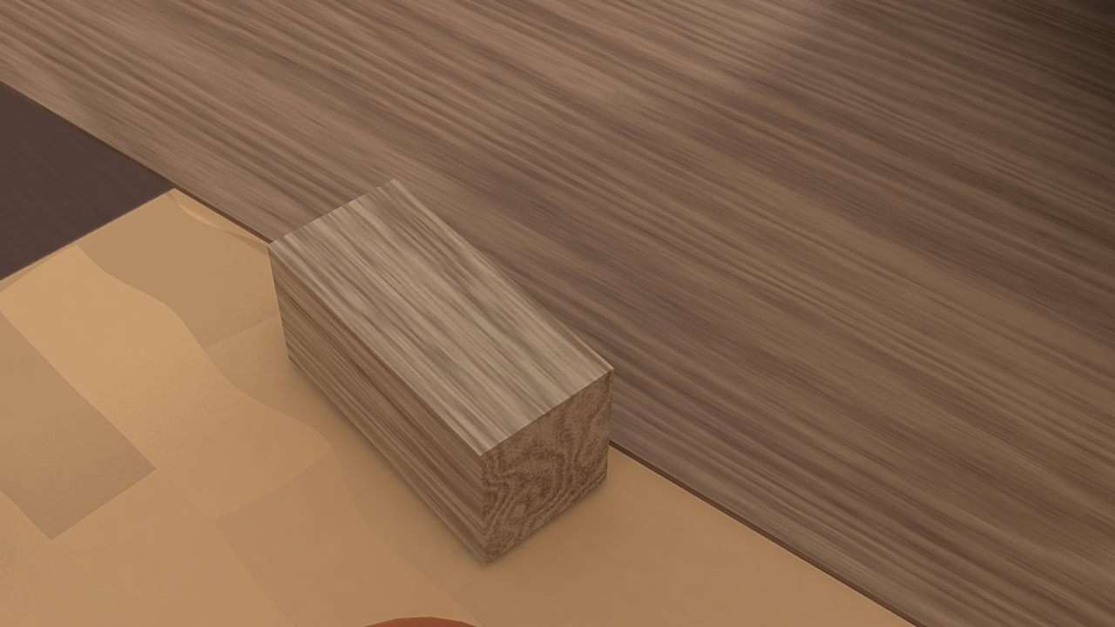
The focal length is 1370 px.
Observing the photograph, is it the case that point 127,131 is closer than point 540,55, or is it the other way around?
point 127,131

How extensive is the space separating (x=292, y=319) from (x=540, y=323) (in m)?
0.061

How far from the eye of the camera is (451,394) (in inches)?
10.42

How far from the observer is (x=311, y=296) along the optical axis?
286 millimetres

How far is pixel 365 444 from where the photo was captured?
1.001ft

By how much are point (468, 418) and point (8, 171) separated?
1.374 meters

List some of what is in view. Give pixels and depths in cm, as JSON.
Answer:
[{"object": "block", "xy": [444, 366], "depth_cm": 27.0}]

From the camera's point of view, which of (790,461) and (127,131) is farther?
(127,131)

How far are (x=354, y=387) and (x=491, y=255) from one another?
0.215 ft

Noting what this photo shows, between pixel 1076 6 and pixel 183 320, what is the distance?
283 millimetres

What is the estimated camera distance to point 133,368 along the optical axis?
0.319 meters

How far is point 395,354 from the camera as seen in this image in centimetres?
27.1

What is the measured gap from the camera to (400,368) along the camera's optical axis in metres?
0.269

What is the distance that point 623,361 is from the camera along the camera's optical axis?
32.0cm

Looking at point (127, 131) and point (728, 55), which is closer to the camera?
point (127, 131)

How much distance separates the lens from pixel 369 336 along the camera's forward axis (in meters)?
0.275

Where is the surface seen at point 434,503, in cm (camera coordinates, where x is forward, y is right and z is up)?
(28.8, -2.6, -4.0)

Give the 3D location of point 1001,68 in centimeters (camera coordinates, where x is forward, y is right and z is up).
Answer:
(40.0, 13.0, 7.2)
